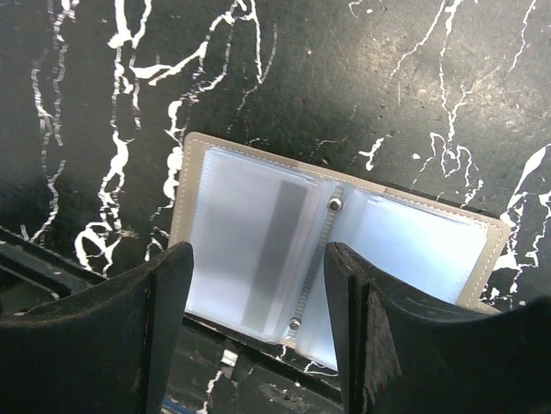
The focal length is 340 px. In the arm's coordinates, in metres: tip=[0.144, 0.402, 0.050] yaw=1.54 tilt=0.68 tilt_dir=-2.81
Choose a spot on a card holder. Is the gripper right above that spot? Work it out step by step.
Card holder: pixel (259, 215)
Where the gripper would land: (275, 227)
Offset right in the image: about -0.008 m
Offset up in the image: about 0.006 m
Image right, in the arm's axes = (cos(yaw), sin(yaw)) = (cos(1.54), sin(1.54)) = (0.031, 1.000)
Image up, in the arm's axes = (-sin(yaw), cos(yaw)) = (-1.000, 0.031)
Move = offset right * image right + offset up * image up = -0.008 * (0.031, 1.000) + 0.006 * (-1.000, 0.031) = (-0.006, -0.008) m
Goal = tip + move = (0.144, 0.402) + (-0.006, -0.008) = (0.138, 0.394) m
Distance to move = sqrt((-0.006)^2 + (-0.008)^2) = 0.010 m
Lined up (within 0.02 m)? 0.010 < 0.02, so yes
